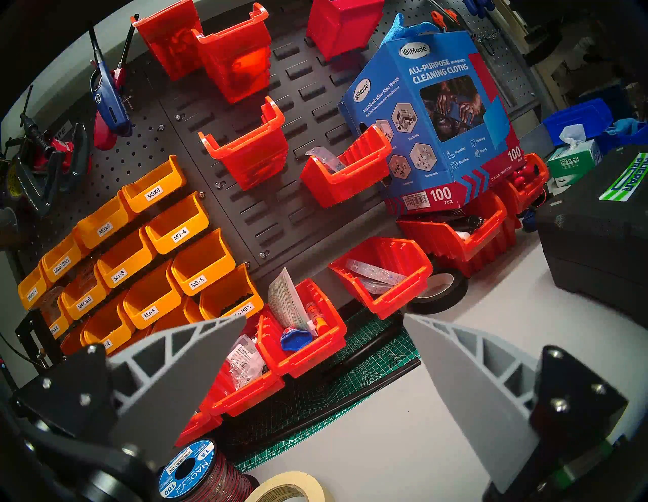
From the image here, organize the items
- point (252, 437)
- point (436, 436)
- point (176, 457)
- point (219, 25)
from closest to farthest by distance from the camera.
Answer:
point (436, 436) < point (176, 457) < point (252, 437) < point (219, 25)

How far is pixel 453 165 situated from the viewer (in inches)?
12.14

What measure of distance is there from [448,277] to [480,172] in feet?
0.666

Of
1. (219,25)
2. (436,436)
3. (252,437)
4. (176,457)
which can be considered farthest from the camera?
(219,25)

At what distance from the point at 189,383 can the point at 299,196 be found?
0.418 meters

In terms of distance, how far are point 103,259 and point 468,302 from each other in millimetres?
602

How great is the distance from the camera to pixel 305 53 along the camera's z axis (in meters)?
0.448

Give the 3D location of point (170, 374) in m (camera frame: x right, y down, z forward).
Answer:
(-0.045, 0.036, 0.065)

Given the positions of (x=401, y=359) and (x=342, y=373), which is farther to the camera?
(x=342, y=373)

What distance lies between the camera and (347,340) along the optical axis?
1.566 ft

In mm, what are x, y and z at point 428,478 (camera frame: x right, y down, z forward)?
(96, 207, 184)

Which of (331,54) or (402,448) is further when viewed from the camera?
(331,54)

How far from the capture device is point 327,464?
0.839 ft

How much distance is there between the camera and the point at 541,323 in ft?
0.858

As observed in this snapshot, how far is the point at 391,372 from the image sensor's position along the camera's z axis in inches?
13.43

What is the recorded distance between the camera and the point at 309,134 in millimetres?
461

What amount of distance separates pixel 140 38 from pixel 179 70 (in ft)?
0.437

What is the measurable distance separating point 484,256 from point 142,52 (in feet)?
2.575

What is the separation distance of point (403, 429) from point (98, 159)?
65.7 cm

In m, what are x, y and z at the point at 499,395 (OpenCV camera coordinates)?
(0.046, 0.037, 0.055)

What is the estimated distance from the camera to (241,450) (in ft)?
1.103

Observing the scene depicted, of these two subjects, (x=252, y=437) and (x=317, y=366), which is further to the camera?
(x=317, y=366)

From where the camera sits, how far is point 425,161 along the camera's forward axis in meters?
0.329
